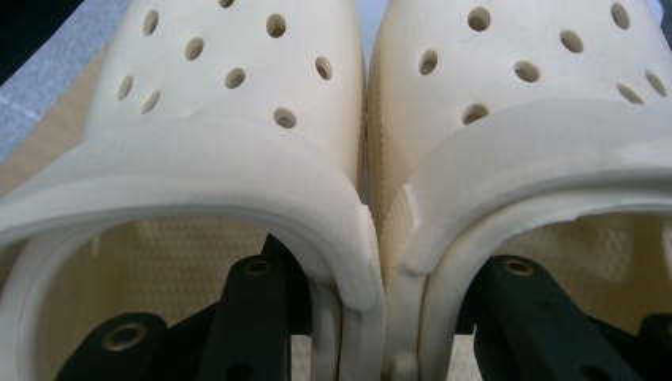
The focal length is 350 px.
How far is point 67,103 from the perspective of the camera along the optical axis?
0.417m

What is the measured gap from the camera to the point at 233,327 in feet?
0.183

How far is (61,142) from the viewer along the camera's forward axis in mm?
403

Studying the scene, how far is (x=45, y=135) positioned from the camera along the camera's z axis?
0.406 metres

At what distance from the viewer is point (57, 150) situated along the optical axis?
0.400 m
